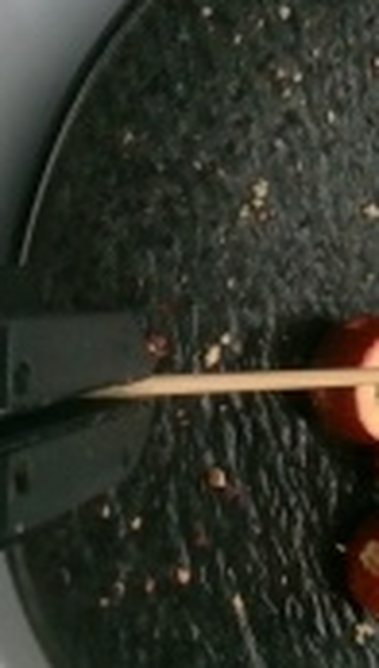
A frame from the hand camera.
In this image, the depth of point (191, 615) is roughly 0.184 metres.
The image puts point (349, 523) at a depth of 0.222 metres.
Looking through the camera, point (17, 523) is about 0.078 metres away.
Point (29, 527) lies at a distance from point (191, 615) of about 0.114 metres.
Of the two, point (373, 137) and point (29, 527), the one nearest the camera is point (29, 527).
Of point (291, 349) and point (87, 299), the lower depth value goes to point (87, 299).
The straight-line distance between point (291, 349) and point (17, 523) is 0.129 metres.
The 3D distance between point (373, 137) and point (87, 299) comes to 0.091 metres.
